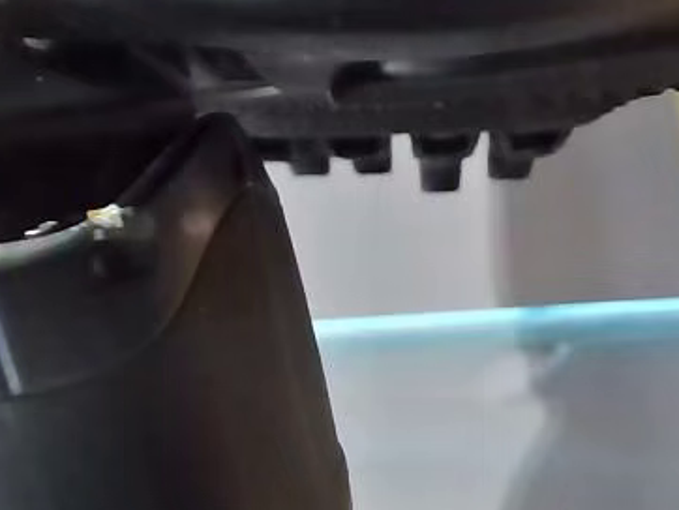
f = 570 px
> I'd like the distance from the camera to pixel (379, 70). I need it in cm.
~6.8 centimetres
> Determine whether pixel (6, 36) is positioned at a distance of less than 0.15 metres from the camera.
yep
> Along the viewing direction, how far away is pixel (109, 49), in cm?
~6.5 centimetres
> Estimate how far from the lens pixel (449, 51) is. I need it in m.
~0.059 metres
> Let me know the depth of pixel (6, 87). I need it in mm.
~65 millimetres
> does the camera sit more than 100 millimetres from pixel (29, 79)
nope
